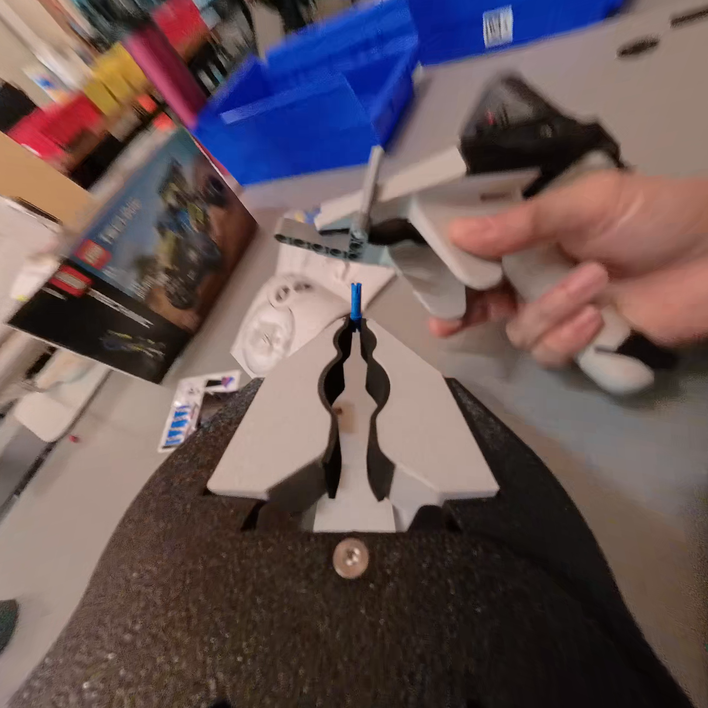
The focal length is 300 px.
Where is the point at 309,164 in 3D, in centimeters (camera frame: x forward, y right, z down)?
(43.5, -6.6, -27.8)

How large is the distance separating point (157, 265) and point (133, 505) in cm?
33.0

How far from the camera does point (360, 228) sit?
113 mm

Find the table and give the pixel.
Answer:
(115,498)

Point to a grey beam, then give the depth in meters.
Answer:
(318, 239), 0.125 meters

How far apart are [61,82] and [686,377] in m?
2.536

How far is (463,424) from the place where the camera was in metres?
0.080

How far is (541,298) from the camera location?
0.453 feet

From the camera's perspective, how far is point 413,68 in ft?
1.394

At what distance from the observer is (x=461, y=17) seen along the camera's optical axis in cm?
45.1

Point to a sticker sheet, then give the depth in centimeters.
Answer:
(191, 406), 31.3 centimeters

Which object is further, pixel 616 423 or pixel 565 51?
pixel 565 51

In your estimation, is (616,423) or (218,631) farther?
(616,423)

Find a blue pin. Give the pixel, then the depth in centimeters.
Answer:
(356, 302), 14.3 centimeters

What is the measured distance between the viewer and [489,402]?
0.675 ft

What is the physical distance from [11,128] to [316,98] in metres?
2.715

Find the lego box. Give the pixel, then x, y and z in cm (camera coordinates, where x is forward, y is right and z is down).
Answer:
[153, 245], at (31.2, -21.1, -11.4)

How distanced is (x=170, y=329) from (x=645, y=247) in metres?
0.394

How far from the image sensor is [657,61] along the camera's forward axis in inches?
11.62

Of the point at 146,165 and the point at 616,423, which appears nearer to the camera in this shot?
the point at 616,423

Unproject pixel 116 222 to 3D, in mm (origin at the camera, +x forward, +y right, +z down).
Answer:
(283, -226, -125)

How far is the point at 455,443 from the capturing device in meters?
0.075
